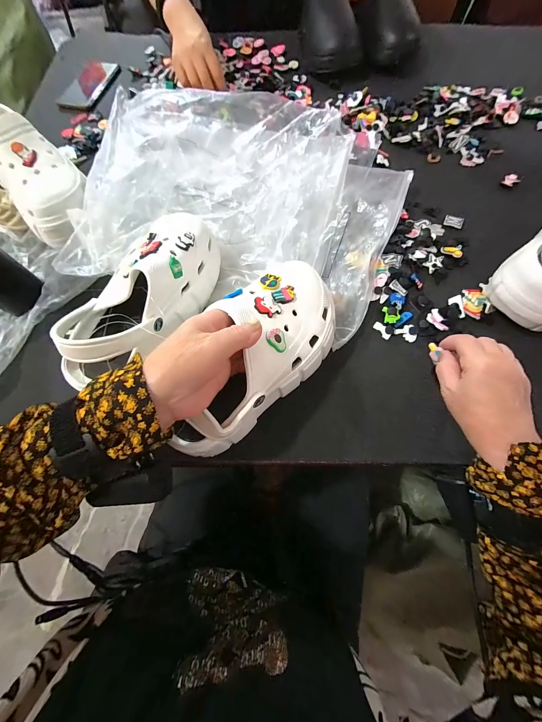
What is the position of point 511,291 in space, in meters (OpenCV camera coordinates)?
(0.286, -0.083, 0.326)

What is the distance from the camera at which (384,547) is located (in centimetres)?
66.1

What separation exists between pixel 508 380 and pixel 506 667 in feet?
0.813

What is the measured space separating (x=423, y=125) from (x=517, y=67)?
67.7 cm

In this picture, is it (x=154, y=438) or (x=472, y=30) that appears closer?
(x=154, y=438)

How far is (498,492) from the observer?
0.806 feet

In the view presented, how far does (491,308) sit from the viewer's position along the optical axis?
0.365m

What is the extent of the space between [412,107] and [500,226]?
0.315m

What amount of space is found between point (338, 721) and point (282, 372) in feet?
1.622

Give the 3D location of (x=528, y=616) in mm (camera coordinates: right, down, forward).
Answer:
(217, 215, 231)

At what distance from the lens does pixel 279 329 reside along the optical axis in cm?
27.7

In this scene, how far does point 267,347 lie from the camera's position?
268 millimetres

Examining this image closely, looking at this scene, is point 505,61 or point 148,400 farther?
point 505,61

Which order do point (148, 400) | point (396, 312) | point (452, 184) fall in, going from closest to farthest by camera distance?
point (148, 400)
point (396, 312)
point (452, 184)

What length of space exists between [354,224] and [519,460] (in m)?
0.354

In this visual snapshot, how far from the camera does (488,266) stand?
1.318ft

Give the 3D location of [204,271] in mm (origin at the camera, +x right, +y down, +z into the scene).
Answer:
(-86, -116, 353)

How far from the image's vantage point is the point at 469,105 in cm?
53.0

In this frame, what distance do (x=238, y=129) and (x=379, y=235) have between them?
270mm

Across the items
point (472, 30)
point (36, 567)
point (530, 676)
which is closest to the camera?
point (530, 676)

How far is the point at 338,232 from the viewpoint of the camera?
42.3cm

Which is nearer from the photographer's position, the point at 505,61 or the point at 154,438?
the point at 154,438

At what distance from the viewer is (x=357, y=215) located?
0.414 meters
